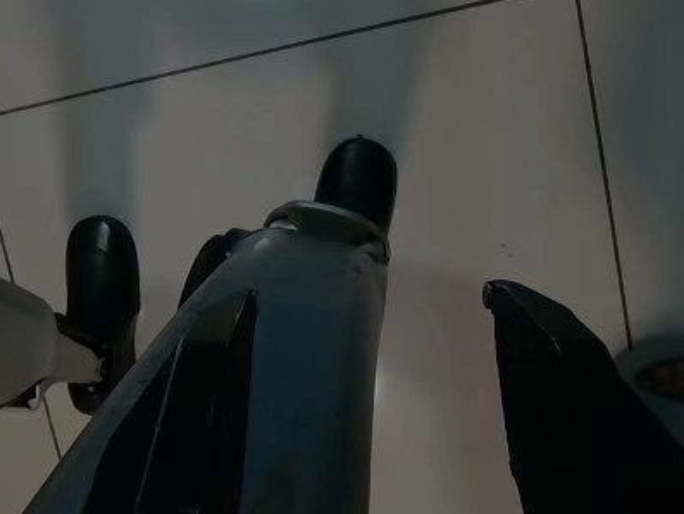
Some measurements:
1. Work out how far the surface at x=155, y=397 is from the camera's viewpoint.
84 millimetres
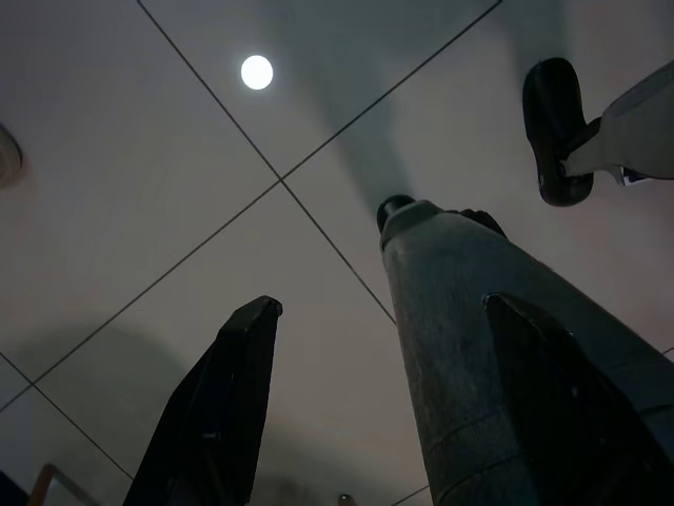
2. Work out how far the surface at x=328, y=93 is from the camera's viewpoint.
566 millimetres
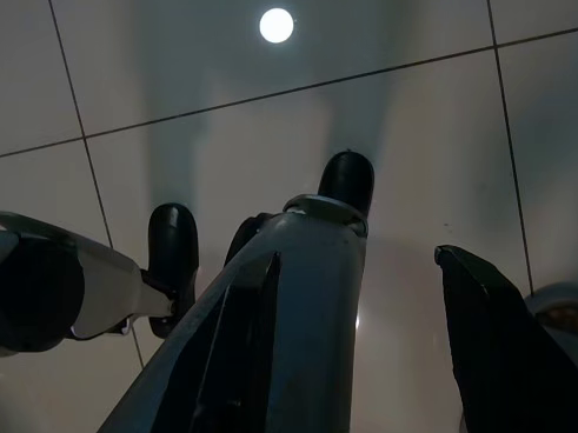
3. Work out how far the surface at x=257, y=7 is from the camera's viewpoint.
591 millimetres
